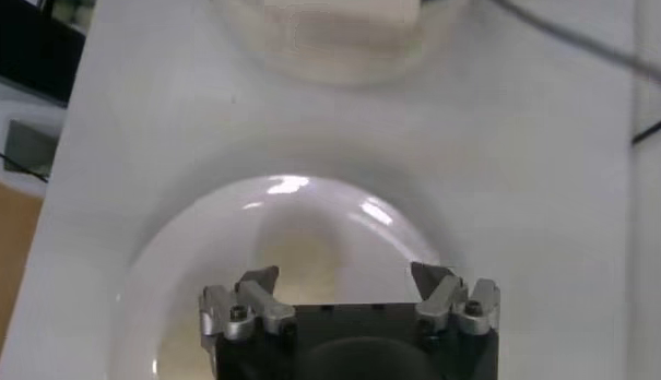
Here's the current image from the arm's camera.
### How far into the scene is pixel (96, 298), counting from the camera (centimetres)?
33.1 cm

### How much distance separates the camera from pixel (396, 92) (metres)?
0.380 m

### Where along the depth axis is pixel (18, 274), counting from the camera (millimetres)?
1094 mm

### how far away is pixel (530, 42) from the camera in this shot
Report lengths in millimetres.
397 mm

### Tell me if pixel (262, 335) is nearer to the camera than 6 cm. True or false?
False

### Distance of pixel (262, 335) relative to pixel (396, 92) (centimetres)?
30.1 cm

